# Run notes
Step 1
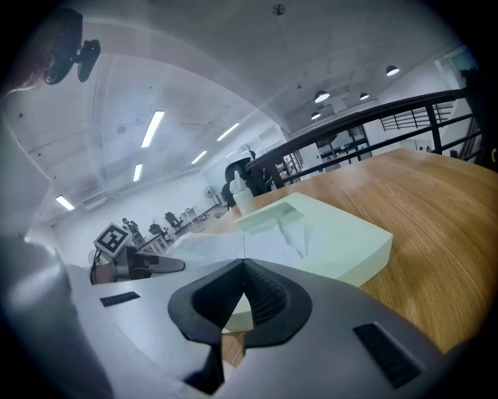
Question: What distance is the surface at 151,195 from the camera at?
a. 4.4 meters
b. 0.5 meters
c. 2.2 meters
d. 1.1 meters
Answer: a. 4.4 meters

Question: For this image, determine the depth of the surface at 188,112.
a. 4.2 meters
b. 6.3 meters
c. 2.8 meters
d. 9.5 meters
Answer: c. 2.8 meters

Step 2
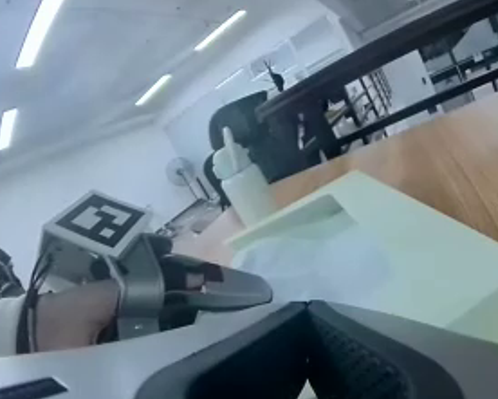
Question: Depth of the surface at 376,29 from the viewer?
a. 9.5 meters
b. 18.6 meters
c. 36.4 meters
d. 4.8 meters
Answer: d. 4.8 meters

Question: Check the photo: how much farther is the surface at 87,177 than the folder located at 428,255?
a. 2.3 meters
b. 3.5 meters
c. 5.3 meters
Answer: c. 5.3 meters

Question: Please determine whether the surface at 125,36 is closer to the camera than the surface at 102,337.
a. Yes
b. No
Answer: b. No

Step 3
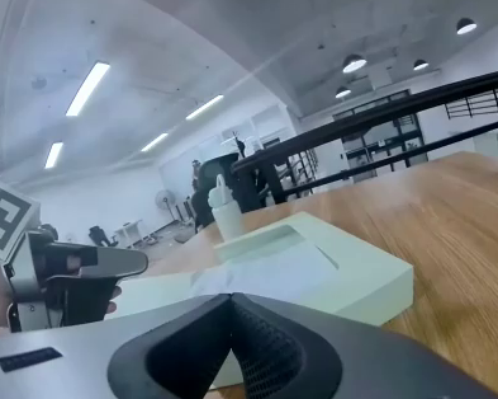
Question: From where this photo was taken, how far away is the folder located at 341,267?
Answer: 0.2 meters

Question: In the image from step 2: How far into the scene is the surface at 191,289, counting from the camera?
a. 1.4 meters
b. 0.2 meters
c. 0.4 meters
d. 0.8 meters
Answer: b. 0.2 meters

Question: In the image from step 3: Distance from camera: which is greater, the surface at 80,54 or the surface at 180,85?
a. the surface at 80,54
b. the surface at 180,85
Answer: b. the surface at 180,85

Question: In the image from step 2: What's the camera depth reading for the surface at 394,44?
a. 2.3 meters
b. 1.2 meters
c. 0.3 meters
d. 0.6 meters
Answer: d. 0.6 meters

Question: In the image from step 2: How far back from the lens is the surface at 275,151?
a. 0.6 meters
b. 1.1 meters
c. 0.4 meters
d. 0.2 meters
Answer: b. 1.1 meters

